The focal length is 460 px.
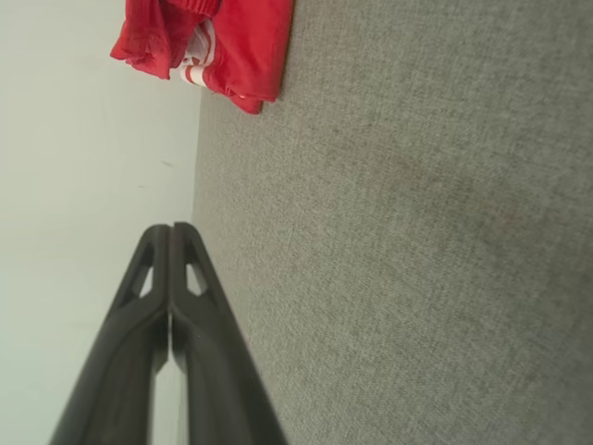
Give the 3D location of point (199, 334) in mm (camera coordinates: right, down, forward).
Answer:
(-15, 18, 71)

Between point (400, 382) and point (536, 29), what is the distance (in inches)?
4.36

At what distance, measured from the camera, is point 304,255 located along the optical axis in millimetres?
206

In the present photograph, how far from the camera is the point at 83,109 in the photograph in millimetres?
479

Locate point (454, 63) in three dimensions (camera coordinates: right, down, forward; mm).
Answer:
(43, -44, 135)

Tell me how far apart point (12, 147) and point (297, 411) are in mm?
435

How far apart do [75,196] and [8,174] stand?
0.271 feet

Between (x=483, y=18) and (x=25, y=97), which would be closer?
(x=483, y=18)

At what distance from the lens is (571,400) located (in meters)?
0.120

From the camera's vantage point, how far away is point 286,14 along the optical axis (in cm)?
19.3

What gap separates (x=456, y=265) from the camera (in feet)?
0.464

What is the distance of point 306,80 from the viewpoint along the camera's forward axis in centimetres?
19.4

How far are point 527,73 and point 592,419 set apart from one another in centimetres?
7.8

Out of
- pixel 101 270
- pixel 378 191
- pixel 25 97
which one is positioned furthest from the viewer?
pixel 101 270

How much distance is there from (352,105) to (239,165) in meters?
0.103

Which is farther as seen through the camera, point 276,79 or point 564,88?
point 276,79

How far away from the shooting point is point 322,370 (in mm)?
201

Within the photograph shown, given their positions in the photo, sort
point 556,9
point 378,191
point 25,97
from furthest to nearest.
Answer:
point 25,97, point 378,191, point 556,9

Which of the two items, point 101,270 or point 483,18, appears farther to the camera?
point 101,270

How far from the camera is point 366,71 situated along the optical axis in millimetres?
164

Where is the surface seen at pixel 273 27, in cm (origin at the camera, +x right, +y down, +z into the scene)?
(-0.9, -8.4, 19.4)

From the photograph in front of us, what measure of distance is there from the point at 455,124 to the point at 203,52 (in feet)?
0.433

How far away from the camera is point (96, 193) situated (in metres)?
0.534
